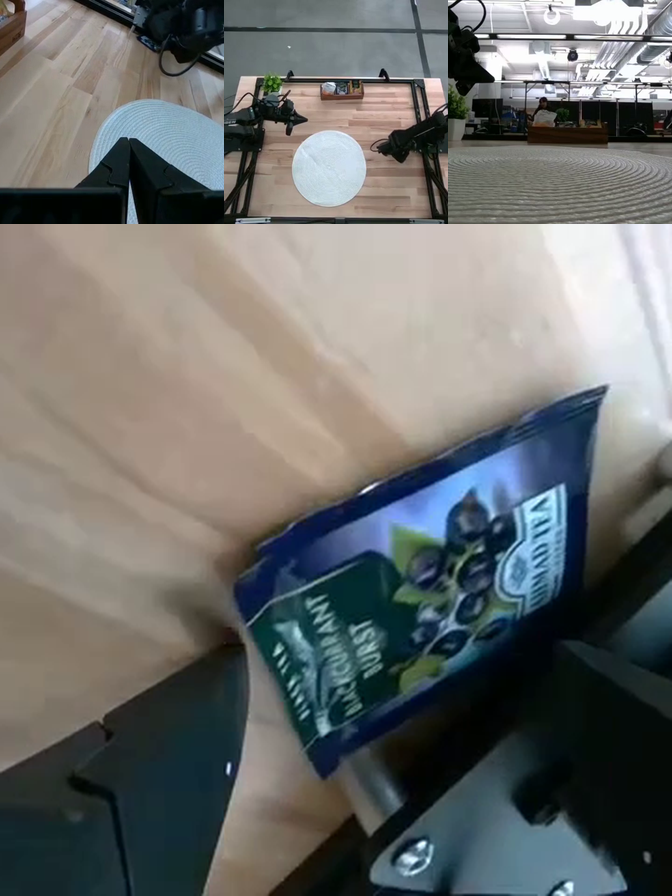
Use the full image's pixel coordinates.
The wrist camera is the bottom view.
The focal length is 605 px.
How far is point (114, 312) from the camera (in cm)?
6.4
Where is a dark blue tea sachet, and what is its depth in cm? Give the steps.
Position in the image: (428, 628)
Edge pixels: (273, 674), (592, 458)
Size in the image = sqrt((592 - 273)^2 + (674 - 458)^2) = 385 px
Real size: about 6.5 cm
Depth = focal length * real size / size in the image = 605 * 6.5 / 385 = 10.2 cm
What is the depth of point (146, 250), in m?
0.062
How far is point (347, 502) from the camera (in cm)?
9.0
